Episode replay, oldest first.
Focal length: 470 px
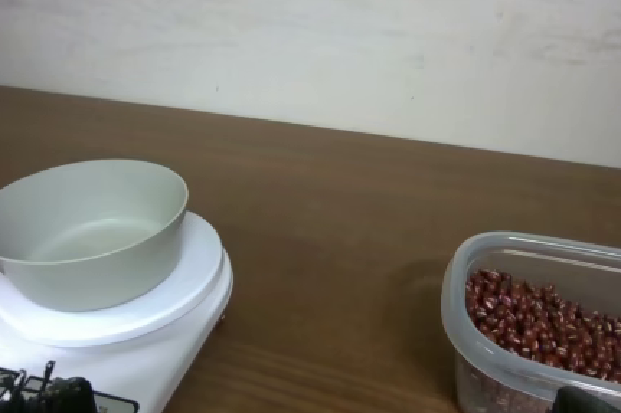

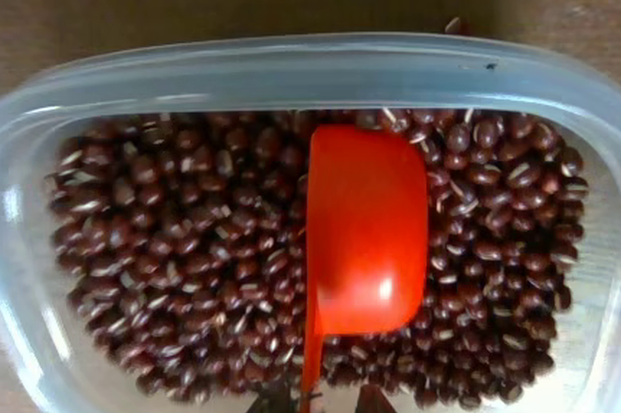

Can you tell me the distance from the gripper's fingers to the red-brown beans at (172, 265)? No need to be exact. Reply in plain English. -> 6 centimeters from the fingertips.
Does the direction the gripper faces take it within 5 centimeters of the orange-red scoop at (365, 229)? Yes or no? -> Yes
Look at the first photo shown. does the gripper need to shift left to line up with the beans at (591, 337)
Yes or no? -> No
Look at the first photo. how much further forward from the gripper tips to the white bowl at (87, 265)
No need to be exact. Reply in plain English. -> 14 centimeters ahead.
